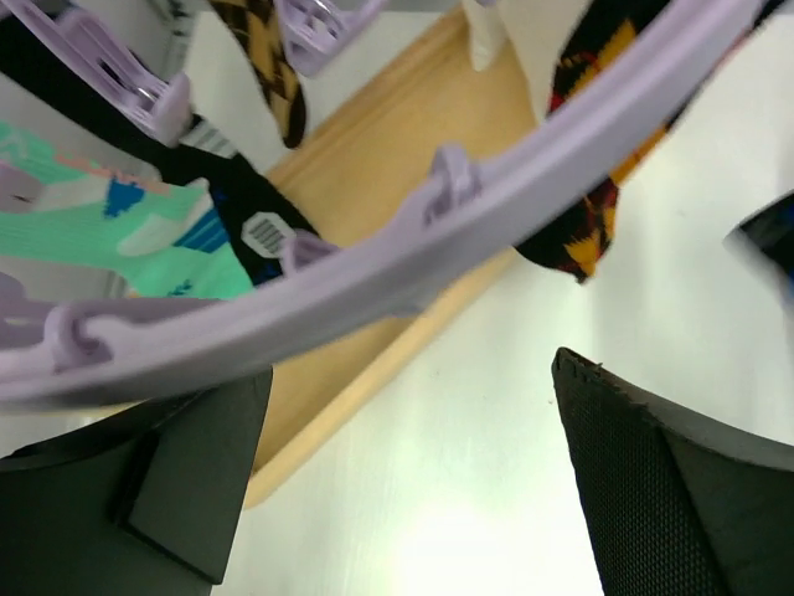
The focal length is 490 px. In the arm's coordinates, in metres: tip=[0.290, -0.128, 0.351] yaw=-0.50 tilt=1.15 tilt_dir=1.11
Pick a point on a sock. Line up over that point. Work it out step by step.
Sock: at (243, 195)
Spot straight below the gripper: (406, 361)
Offset right in the picture ≈ -0.174 m
Offset up in the picture ≈ 0.191 m
Picture right, in the arm's axes = (cos(yaw), sin(yaw)) = (cos(-0.50), sin(-0.50)) = (0.878, -0.479)
Picture up, in the arm's axes = (-sin(yaw), cos(yaw)) = (0.479, 0.878)
Move = offset right × picture right + offset up × picture up = -0.174 × (0.878, -0.479) + 0.191 × (0.479, 0.878) = (-0.061, 0.251) m
Target = tip + move = (0.290, -0.128) + (-0.061, 0.251) = (0.229, 0.123) m
Distance to move = √((-0.061)² + 0.251²) = 0.258 m
Lined up before the move (within 0.02 m)? 0.258 ≥ 0.02, so no
